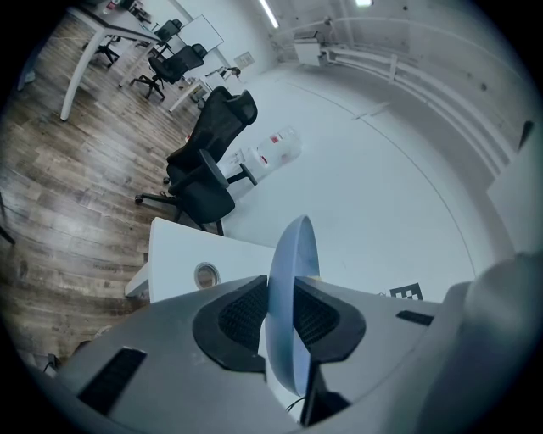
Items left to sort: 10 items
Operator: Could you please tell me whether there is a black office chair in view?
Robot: Yes, there is a black office chair in view.
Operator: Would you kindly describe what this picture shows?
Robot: A wide-angle view from a gripper shows its dark fingers around a pale blue, curved object, with a white desk, black office chairs and a white wall beyond.
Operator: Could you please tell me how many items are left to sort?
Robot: There are 10 items left to sort.
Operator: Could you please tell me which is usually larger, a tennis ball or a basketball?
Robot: A basketball is usually larger than a tennis ball.
Operator: What's the camera depth reading for the surface at 299,105 (inches)? Round it.
Robot: 62 inches
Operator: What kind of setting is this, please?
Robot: An office-like room
